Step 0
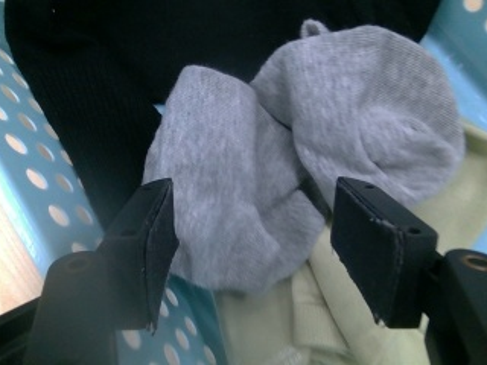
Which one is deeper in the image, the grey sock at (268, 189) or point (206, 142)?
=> The grey sock at (268, 189)
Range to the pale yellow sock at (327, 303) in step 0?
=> About 0.148m
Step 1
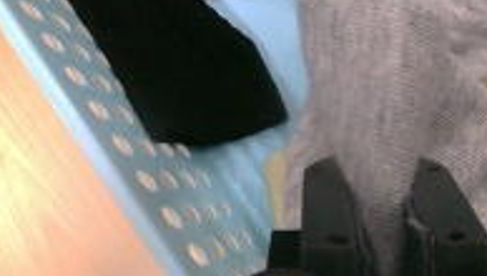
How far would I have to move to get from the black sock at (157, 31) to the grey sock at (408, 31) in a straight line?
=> About 0.169m
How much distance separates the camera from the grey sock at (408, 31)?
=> About 0.087m
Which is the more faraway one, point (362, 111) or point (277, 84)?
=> Point (277, 84)
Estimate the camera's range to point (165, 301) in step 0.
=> About 0.137m
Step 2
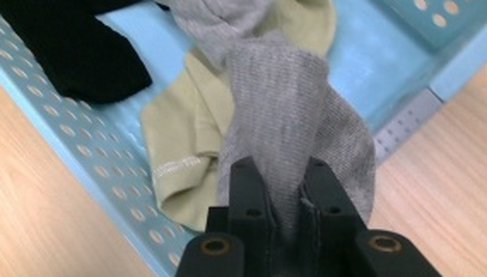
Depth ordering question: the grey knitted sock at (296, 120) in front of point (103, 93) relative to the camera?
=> Yes
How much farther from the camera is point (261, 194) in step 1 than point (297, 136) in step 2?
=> 0.151m
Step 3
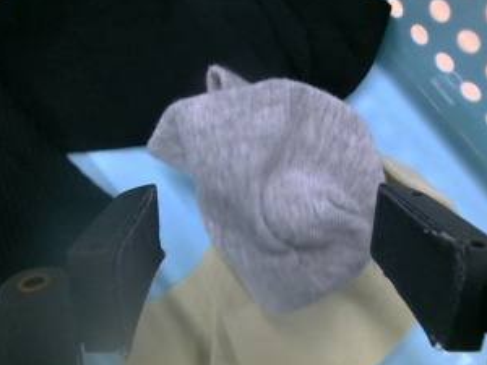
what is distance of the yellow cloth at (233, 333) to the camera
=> About 0.140m
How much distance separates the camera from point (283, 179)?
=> About 0.117m
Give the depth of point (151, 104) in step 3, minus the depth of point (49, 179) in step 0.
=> 0.048m
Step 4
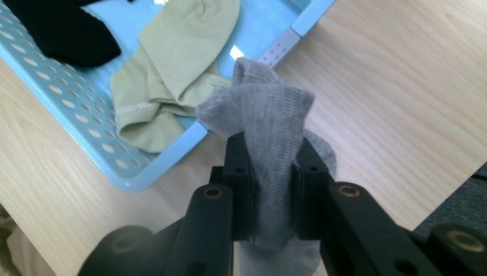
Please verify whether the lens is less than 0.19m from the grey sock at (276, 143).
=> Yes
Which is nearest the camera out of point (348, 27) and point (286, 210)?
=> Point (286, 210)
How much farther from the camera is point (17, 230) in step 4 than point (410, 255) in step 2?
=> 0.299m
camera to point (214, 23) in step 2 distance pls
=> About 0.219m
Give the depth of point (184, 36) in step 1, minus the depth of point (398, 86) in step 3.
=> 0.082m
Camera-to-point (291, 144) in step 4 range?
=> About 0.085m
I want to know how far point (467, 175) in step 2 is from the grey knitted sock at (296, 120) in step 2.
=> About 0.190m
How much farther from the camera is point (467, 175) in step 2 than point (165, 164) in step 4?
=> 0.077m
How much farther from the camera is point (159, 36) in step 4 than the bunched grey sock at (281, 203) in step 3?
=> 0.122m
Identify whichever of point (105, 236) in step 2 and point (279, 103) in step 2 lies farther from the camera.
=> Point (105, 236) in step 2
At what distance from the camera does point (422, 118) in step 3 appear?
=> About 0.160m
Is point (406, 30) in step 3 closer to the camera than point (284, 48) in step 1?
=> Yes
